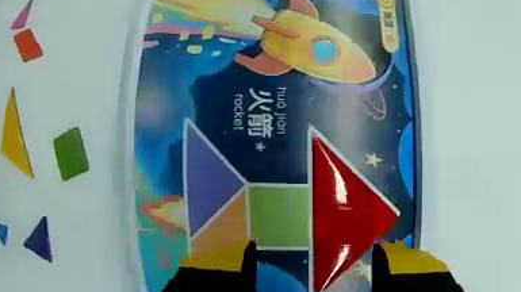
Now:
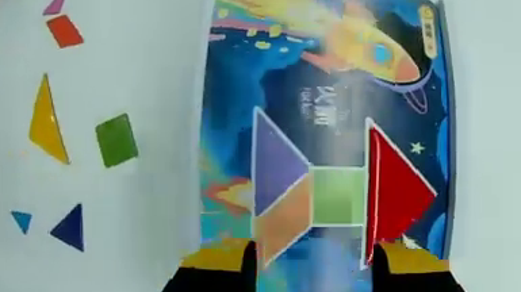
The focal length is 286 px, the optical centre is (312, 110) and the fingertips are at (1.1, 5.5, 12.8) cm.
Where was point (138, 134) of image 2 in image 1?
[88, 147]
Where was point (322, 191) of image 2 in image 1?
[260, 210]
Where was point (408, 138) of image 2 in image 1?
[360, 148]
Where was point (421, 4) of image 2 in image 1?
out of view
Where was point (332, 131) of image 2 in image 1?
[267, 143]
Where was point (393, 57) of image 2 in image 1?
[340, 54]
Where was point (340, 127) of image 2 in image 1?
[277, 138]
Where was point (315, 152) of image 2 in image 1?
[250, 166]
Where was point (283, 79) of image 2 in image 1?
[213, 85]
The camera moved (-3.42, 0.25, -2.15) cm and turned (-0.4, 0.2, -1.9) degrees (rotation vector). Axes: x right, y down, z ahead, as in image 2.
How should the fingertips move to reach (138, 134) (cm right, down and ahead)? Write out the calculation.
In image 1: (88, 147)
Lens distortion: too large to triangulate
Estimated depth ~ 17.1 cm
Right of the camera ~ -12.0 cm
Down from the camera ~ 1.7 cm
Offset = (right, down, depth) - fingertips = (-12.0, 1.7, 17.1) - (1.1, 5.5, 12.8) = (-13.1, -3.8, 4.3) cm
Is that point where the fingertips would close? no
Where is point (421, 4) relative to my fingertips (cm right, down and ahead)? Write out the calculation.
In image 1: out of view, so can't triangulate
Estimated depth ~ 18.1 cm
Right of the camera ~ 7.7 cm
Down from the camera ~ -7.5 cm
Offset = (right, down, depth) - fingertips = (7.7, -7.5, 18.1) - (1.1, 5.5, 12.8) = (6.6, -13.0, 5.3) cm
Is that point where the fingertips would close? no
